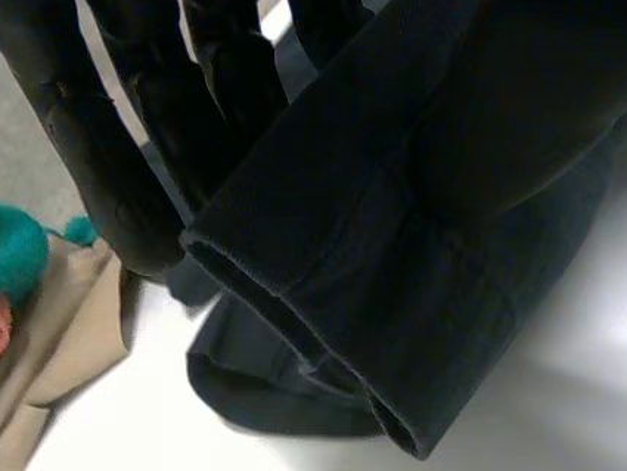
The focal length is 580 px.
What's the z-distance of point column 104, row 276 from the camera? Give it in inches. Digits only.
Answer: 14.9
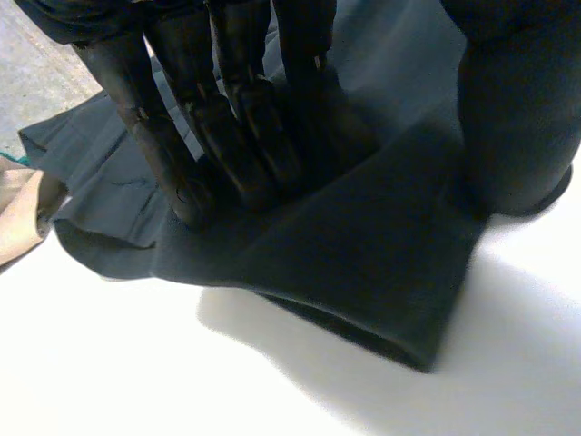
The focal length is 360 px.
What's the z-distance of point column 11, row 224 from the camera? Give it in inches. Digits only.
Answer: 11.2
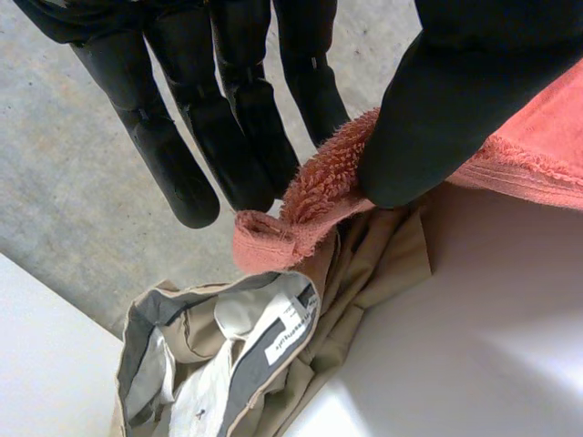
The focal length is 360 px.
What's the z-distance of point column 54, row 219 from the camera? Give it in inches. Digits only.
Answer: 22.9
